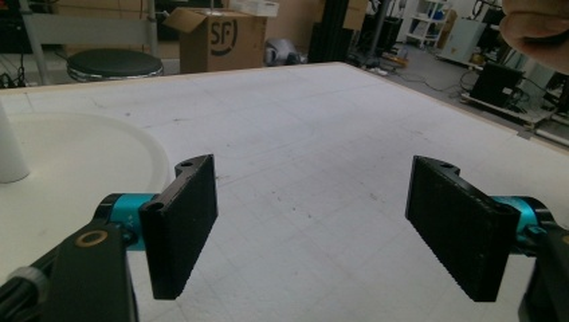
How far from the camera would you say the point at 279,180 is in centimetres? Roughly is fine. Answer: 28
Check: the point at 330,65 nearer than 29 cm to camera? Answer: No.
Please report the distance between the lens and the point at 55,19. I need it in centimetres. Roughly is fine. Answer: 155
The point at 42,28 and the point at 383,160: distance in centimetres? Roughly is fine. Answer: 197
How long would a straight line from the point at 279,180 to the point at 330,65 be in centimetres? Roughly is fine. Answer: 49
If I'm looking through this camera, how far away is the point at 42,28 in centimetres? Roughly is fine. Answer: 153
